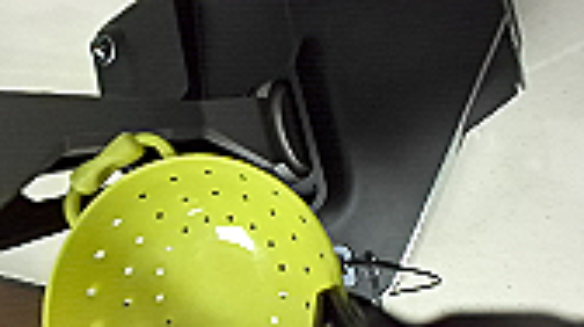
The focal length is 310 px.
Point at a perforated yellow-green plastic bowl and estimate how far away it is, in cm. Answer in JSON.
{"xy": [196, 248], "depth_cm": 16.4}
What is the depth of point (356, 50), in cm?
37.8
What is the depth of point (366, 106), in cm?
37.5
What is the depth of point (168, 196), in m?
0.162
